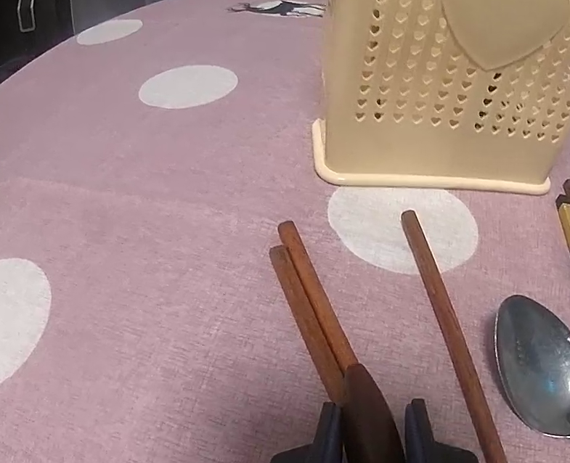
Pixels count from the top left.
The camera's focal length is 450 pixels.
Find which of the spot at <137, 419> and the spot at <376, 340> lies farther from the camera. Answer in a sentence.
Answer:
In terms of distance to the camera, between the spot at <137, 419> and the spot at <376, 340> the larger belongs to the spot at <376, 340>.
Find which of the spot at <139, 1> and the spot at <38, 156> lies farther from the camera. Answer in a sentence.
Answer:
In terms of distance to the camera, between the spot at <139, 1> and the spot at <38, 156> the larger belongs to the spot at <139, 1>.
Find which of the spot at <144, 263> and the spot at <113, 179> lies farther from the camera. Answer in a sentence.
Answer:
In terms of distance to the camera, between the spot at <144, 263> and the spot at <113, 179> the larger belongs to the spot at <113, 179>.
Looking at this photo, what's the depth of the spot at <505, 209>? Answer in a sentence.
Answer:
The camera sees the spot at <505, 209> at a depth of 8.2 inches.
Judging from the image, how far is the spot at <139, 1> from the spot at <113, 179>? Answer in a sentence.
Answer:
The spot at <139, 1> and the spot at <113, 179> sit about 32.8 inches from each other.
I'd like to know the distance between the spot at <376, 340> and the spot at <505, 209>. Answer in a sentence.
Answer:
Measured point to point, the spot at <376, 340> and the spot at <505, 209> are 4.3 inches apart.
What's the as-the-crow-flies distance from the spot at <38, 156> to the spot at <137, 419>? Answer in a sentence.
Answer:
Measured in 3D, the distance from the spot at <38, 156> to the spot at <137, 419> is 7.5 inches.
